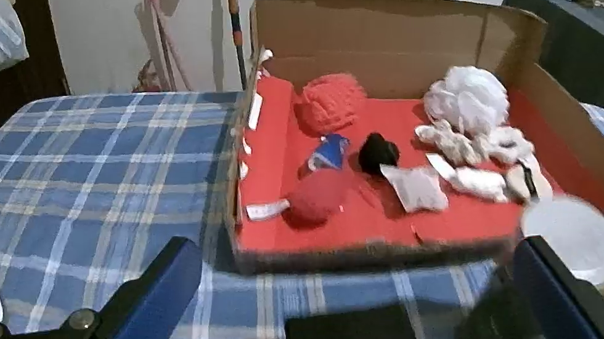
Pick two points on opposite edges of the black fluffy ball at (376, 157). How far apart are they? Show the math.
Real size ≈ 3.7 cm
Opposite edges: (366, 173), (388, 141)
Size in pixels = √((388 - 366)² + (173 - 141)²) = 39 px
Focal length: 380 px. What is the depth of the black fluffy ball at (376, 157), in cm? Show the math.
Distance from the camera = focal length × real size / size in pixels = 380 × 3.7 / 39 = 36.1 cm
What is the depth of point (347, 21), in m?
0.431
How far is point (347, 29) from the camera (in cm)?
43.7
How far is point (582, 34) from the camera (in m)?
0.902
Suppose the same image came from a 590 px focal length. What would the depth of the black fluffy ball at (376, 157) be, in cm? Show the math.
Distance from the camera = focal length × real size / size in pixels = 590 × 3.7 / 39 = 56.0 cm
